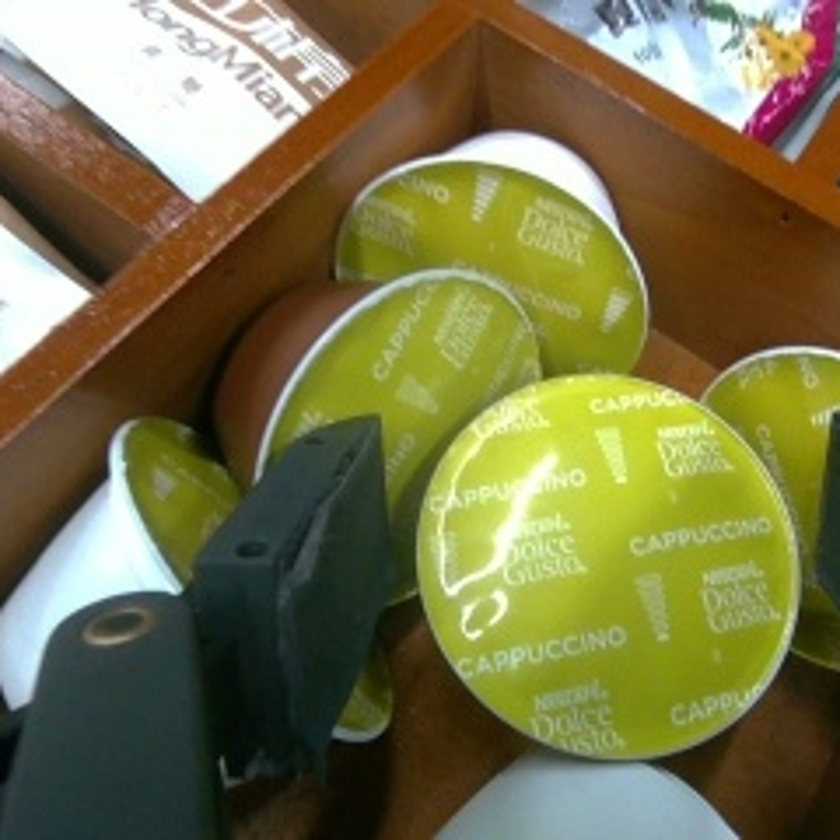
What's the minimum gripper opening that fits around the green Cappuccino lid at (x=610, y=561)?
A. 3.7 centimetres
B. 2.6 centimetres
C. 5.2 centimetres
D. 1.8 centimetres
C. 5.2 centimetres
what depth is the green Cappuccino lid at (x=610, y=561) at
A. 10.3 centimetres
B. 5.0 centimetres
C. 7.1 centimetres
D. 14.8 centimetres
A. 10.3 centimetres
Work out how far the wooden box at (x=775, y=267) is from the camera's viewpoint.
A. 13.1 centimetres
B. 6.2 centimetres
A. 13.1 centimetres
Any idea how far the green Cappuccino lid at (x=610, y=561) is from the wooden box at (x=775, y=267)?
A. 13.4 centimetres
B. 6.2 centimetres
B. 6.2 centimetres
